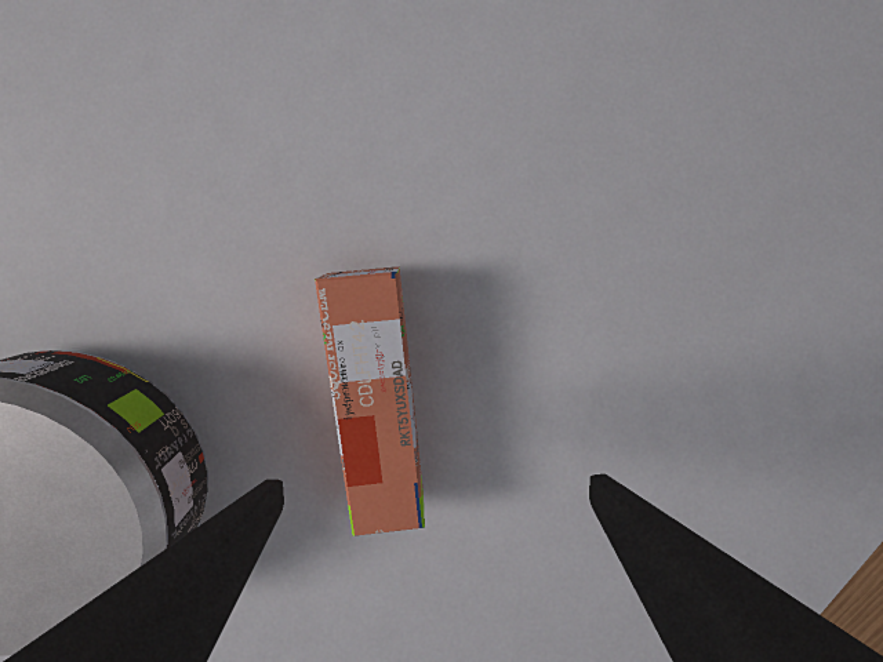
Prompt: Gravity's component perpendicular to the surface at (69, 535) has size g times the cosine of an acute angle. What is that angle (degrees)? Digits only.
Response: 0

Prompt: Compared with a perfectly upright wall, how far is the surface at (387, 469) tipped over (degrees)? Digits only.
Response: 90

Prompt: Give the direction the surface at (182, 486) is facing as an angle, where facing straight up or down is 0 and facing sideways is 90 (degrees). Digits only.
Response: 90

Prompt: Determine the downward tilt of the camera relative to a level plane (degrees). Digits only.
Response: 77

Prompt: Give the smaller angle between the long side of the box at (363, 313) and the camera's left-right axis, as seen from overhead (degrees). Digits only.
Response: 85

